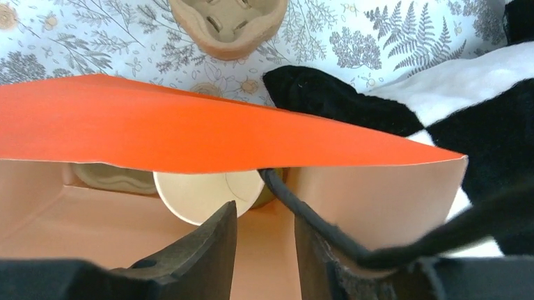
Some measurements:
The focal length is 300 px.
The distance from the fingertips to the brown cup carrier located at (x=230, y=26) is 259 mm.
